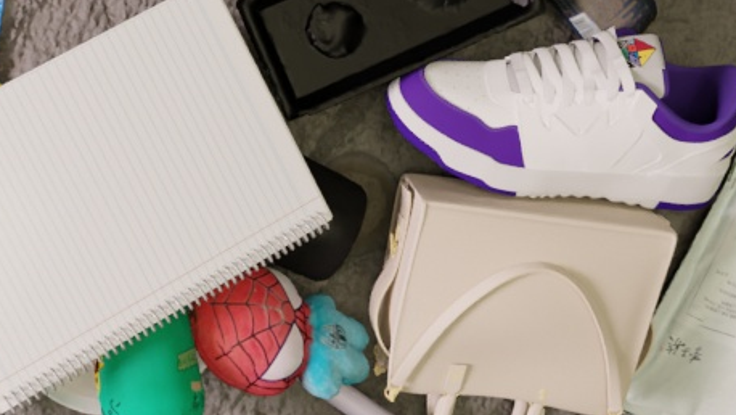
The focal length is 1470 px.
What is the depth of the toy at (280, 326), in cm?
99.1
